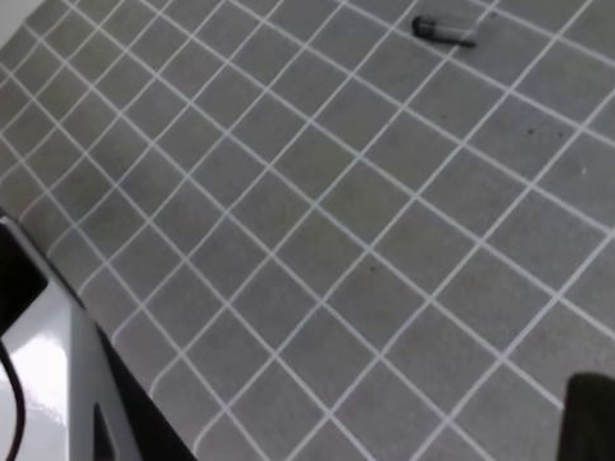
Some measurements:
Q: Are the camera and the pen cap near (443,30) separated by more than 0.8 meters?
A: Nope.
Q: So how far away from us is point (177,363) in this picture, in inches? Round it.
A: 15 inches.
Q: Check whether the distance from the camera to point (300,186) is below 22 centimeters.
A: Nope.
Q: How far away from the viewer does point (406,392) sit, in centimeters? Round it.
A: 33 centimeters.
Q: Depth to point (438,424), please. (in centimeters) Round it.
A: 32 centimeters.
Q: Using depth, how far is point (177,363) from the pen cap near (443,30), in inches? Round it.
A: 8 inches.
